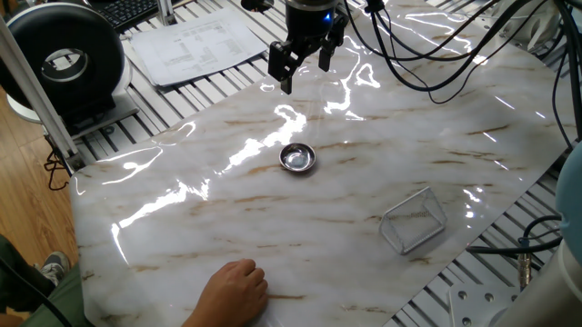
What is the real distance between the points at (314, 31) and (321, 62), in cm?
13.2
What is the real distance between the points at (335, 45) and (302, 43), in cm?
9.5
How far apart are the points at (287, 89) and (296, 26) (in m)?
0.118
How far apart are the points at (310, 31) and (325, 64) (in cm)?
13.0
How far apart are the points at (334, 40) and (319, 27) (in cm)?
11.0
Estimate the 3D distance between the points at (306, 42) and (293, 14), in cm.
5.5
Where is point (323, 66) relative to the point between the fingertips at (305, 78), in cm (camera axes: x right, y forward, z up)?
3.3, 1.4, 2.4
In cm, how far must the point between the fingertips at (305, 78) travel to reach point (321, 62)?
4.5
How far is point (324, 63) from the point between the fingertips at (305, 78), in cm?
4.5
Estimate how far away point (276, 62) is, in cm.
65.5
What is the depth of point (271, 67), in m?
0.676
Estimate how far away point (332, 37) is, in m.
0.734
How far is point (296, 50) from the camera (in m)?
0.664
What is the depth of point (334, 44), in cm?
72.7
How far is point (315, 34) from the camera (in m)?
0.632
